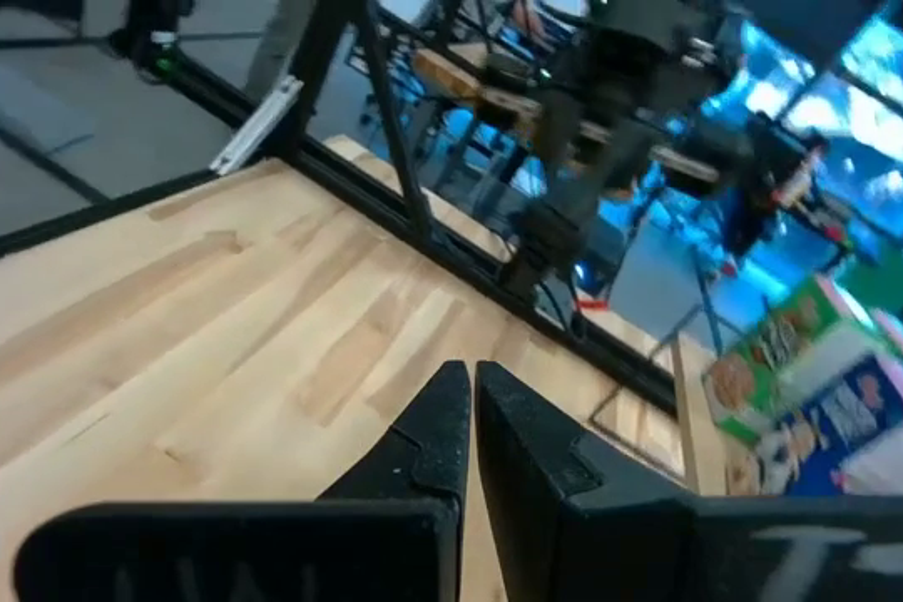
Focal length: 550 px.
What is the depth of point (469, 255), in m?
0.748
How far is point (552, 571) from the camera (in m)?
0.062
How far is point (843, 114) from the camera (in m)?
3.798
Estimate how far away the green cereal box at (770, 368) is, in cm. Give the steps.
Real size ≈ 12.7 cm
Endpoints: (712, 411), (858, 305)
Size in the image = √((858 - 712)² + (411 - 305)²) = 180 px
Depth = focal length × real size / size in the image = 550 × 12.7 / 180 = 38.8 cm
